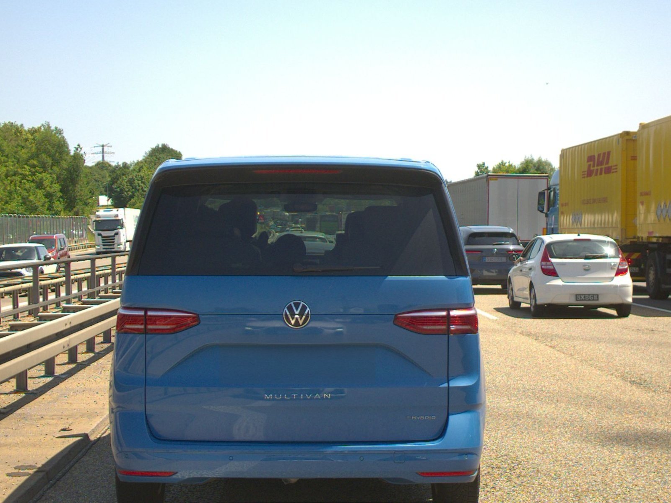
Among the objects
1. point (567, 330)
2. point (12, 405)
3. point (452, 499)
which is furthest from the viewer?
point (567, 330)

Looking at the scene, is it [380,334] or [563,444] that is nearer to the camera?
[380,334]

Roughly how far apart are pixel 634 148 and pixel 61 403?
83.5ft

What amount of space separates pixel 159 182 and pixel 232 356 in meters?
0.89

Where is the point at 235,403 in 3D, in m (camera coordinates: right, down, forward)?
(-0.47, 0.71, 6.77)

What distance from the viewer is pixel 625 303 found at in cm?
2527

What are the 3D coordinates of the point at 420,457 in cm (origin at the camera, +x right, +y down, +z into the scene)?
(40, 96, 675)

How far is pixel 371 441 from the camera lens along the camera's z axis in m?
6.81

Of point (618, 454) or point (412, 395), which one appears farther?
point (618, 454)

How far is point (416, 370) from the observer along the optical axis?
686 cm

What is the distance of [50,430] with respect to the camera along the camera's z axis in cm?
1028

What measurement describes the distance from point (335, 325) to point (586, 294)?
1873cm

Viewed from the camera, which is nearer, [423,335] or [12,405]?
[423,335]

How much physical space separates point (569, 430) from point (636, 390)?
2.94 m

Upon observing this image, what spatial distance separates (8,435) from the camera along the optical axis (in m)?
9.99

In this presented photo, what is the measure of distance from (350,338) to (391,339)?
19 centimetres

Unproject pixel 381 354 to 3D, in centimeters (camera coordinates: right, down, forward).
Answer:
(22, 49, 685)

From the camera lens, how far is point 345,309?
680 cm

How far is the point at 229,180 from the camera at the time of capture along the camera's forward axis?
6879mm

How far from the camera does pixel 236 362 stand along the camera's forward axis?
6.81 meters

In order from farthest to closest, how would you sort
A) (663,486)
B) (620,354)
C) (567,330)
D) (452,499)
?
(567,330), (620,354), (663,486), (452,499)

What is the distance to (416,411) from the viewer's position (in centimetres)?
682

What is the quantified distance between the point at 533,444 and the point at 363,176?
4.03 metres
